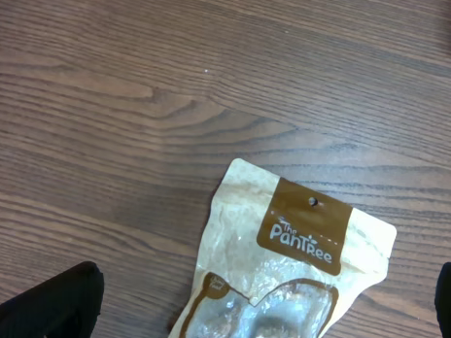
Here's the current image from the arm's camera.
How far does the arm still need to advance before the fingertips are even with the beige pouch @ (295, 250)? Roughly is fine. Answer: Approximately 5 in.
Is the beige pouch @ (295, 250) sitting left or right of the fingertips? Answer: Right.
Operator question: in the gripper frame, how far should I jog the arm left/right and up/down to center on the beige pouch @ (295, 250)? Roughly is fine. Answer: Right by 1 in, down by 4 in.
